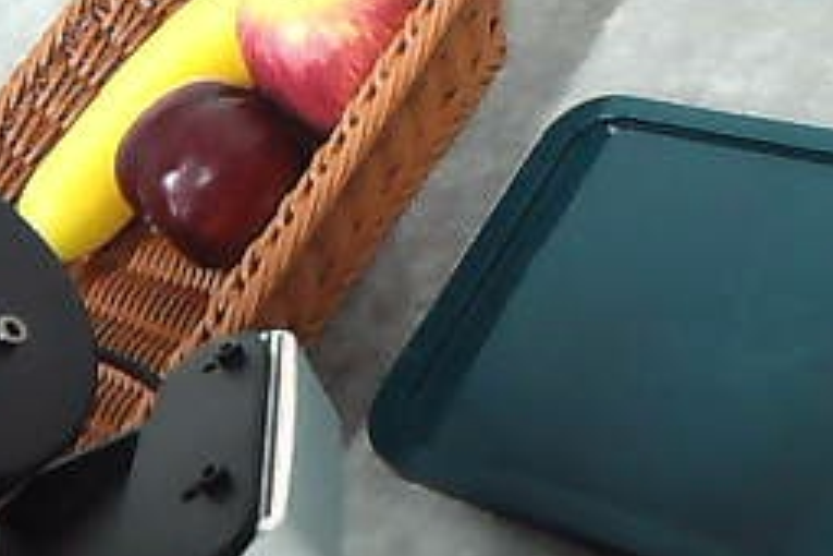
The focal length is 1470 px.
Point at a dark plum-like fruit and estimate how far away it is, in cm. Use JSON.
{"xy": [200, 168], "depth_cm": 51.4}
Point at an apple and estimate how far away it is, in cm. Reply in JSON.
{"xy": [328, 24], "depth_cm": 52.2}
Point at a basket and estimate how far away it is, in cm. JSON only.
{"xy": [374, 129], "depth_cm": 49.6}
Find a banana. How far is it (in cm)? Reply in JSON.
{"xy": [178, 80], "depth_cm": 57.0}
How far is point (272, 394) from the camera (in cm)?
26.1
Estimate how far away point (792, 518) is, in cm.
41.9
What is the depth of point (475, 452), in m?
0.475
